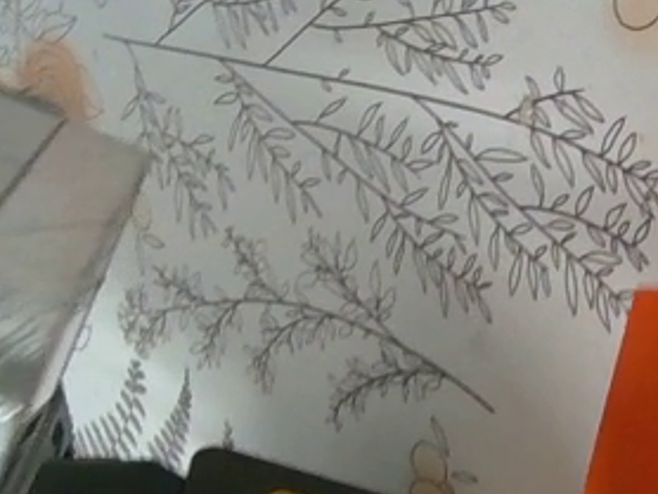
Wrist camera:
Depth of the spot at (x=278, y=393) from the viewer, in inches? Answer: about 7.8 in
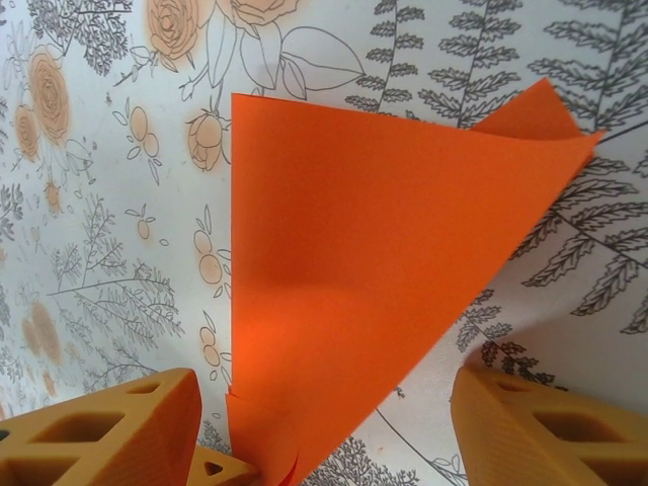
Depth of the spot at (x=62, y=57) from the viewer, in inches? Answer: about 6.7 in
